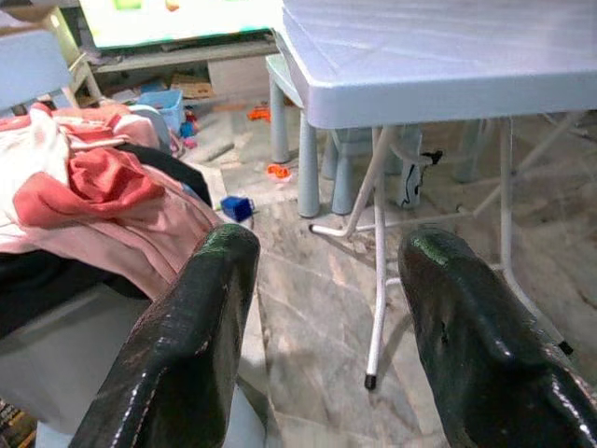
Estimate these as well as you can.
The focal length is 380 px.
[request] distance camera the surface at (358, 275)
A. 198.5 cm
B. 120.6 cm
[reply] B
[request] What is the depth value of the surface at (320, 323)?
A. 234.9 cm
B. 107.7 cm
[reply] B
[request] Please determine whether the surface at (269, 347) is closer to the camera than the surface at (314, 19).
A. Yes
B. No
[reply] B
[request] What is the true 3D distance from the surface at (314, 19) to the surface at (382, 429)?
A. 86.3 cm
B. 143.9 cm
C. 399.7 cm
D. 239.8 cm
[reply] A
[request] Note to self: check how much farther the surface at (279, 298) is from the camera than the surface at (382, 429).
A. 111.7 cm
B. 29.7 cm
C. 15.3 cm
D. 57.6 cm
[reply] B
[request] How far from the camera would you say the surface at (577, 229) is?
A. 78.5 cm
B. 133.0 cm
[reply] B
